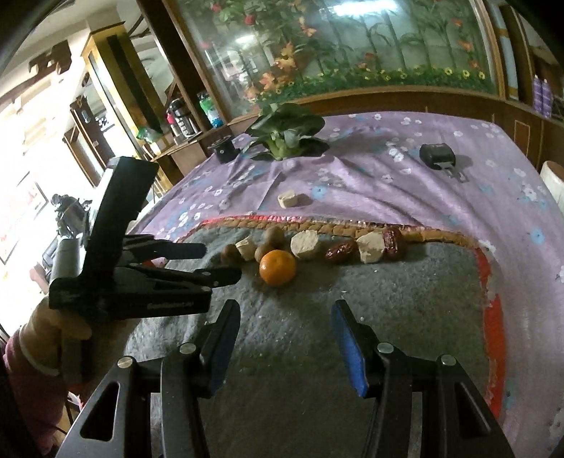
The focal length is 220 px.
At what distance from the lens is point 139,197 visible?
0.111 meters

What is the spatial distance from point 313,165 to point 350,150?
0.256 feet

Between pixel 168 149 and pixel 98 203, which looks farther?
pixel 168 149

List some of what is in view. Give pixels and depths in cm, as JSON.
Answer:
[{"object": "orange", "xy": [278, 267], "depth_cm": 18.6}, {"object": "leafy green vegetable", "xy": [288, 132], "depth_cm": 35.5}]

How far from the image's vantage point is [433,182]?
23.3 cm

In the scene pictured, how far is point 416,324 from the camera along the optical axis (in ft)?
0.415

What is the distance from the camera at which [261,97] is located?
1.246 m

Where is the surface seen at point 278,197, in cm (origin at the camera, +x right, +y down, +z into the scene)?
(-0.5, -4.2, 30.1)

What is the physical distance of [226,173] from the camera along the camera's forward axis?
496mm

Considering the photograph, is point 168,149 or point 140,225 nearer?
point 140,225

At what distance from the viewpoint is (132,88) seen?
149.5 cm

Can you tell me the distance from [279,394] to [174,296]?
10.0 centimetres

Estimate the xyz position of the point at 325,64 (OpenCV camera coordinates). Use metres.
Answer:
(0.240, -0.949, 0.992)

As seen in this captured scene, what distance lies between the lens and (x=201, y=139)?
1430 mm

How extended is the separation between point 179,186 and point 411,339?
0.604 meters

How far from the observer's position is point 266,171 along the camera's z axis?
16.39 inches

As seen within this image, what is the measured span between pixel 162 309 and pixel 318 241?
0.142 m

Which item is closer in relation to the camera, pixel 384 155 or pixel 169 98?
pixel 384 155
